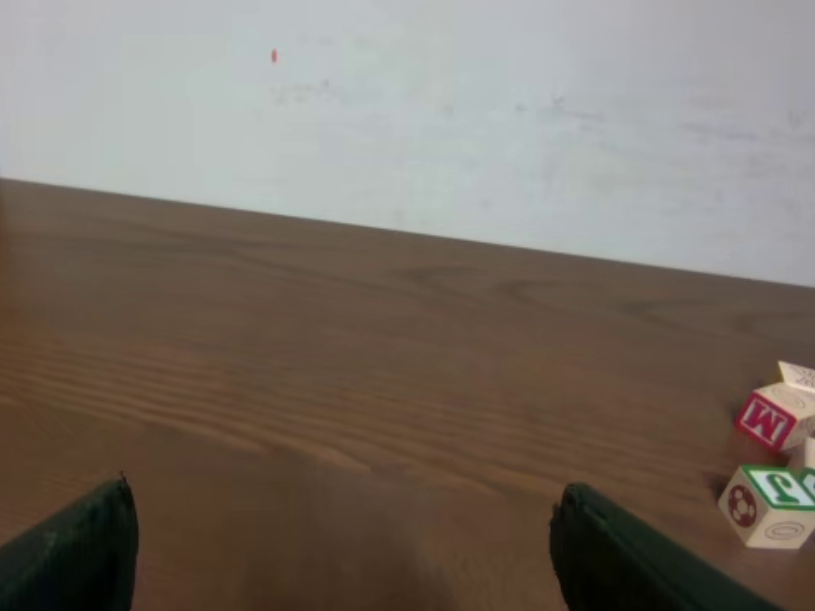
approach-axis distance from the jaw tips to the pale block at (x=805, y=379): 24 centimetres
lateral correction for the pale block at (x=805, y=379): Right
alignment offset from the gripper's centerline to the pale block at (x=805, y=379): 30 centimetres right; 13 centimetres down
